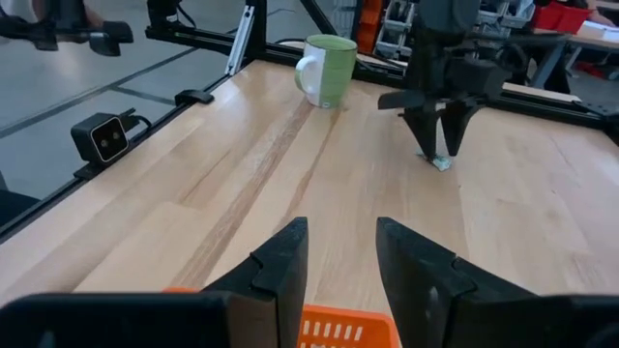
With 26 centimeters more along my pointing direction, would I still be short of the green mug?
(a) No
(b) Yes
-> (b) Yes
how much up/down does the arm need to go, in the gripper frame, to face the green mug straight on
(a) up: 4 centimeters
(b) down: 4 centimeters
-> (a) up: 4 centimeters
